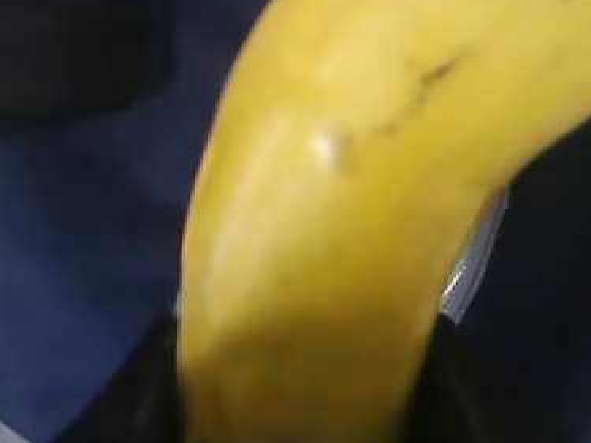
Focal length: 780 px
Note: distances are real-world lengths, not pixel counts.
Q1. Distance between the spot at pixel (205, 298) and the spot at pixel (460, 135) please
A1. 3.7 centimetres

Q2. is the spot at pixel (293, 75) closer than 3.5 centimetres to the camera
A2. No

Q3. how far away is the spot at pixel (460, 135) from the camera in this shot
A3. 8.3 centimetres

Q4. is the spot at pixel (284, 402) further away than 4.3 centimetres from cam
A4. Yes

Q5. What's the z-distance of the spot at pixel (205, 298) from the camera?
A5. 9.6 centimetres

